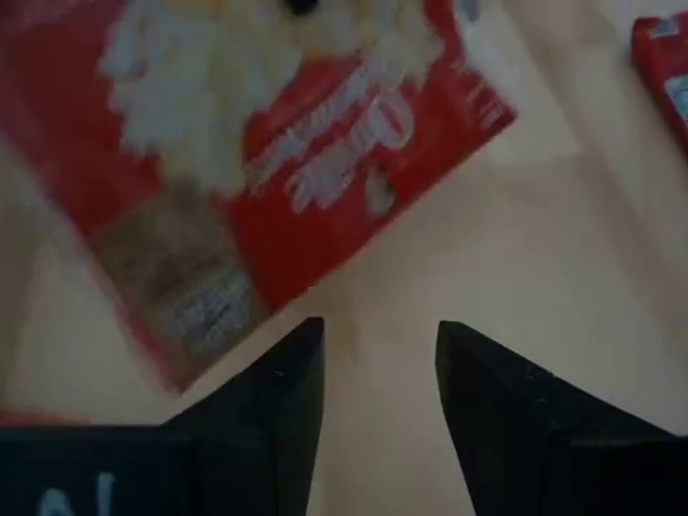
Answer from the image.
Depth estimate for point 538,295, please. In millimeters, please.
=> About 173 millimeters.
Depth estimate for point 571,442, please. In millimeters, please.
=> About 56 millimeters.
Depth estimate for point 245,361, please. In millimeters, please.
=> About 170 millimeters.
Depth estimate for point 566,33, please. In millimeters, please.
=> About 253 millimeters.
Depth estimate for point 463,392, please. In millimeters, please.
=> About 88 millimeters.
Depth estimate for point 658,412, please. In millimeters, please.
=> About 148 millimeters.
